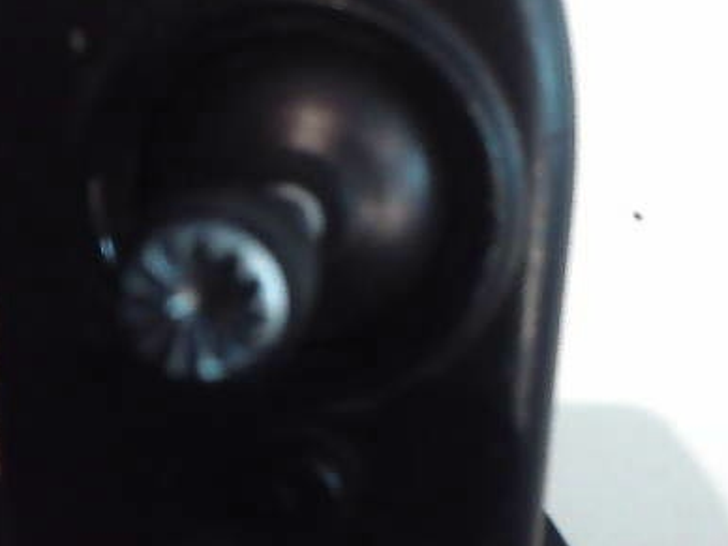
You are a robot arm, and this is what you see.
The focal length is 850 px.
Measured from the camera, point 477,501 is 3 in away.
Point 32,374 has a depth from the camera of 3 in.
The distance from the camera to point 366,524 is 3 in.
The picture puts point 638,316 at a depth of 4 in.
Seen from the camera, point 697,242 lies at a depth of 4 in.
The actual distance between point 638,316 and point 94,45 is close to 3 in.
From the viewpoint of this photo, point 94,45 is 3 in away.
